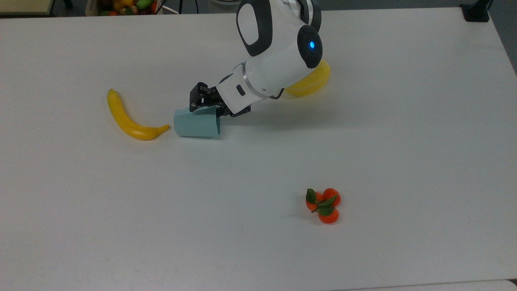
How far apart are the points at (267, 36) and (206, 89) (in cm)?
20.4
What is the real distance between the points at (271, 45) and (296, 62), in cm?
5.7
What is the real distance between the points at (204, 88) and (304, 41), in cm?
25.7
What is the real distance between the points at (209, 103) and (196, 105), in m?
0.037
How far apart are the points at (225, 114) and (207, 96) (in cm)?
7.1
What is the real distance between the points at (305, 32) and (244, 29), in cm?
11.3
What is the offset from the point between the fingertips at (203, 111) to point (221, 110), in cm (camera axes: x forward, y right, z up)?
-0.8, 4.5, 0.1
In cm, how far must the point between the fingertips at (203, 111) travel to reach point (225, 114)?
5.7
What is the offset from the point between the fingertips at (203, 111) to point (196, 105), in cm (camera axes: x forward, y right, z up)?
-6.0, -0.7, 0.8
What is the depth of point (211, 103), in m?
0.792
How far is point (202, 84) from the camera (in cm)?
76.2
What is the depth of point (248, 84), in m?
0.679
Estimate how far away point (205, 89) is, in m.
0.763
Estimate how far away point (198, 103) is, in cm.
80.8
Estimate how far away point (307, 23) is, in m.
0.683
